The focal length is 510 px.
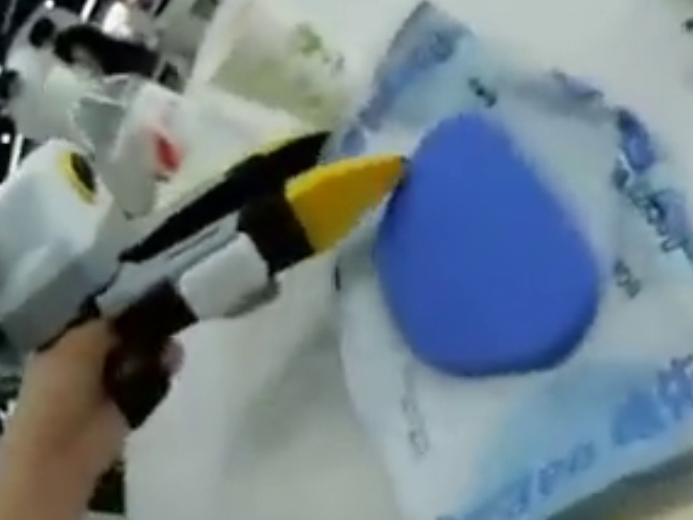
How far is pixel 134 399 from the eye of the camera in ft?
0.719

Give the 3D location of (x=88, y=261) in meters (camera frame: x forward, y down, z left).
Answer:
(0.189, -0.003, 0.104)

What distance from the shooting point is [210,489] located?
300 millimetres

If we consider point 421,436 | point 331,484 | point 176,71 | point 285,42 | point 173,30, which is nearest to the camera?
point 421,436

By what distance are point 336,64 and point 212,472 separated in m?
0.261

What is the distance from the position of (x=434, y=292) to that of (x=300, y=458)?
0.110 metres

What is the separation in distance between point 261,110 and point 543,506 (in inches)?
16.02

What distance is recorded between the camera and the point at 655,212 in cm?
11.6

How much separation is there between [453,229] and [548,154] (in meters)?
0.041

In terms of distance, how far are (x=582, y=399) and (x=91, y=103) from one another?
0.329 metres

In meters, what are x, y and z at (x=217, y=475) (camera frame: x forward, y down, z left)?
(0.296, 0.130, 0.086)

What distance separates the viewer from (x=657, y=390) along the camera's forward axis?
0.097 m

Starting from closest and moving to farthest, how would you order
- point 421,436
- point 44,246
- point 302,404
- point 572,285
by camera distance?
point 572,285 → point 421,436 → point 44,246 → point 302,404

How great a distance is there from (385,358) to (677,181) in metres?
0.114

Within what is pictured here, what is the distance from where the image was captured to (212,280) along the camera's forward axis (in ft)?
0.636

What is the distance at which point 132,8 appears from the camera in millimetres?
3013

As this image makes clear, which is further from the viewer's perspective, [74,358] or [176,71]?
[176,71]

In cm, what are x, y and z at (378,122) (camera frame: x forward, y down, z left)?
(23.2, -6.3, -1.3)

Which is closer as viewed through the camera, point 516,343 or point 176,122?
point 516,343

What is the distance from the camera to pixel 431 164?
19.7cm

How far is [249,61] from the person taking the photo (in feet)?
0.875

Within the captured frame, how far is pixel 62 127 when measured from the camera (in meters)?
0.304
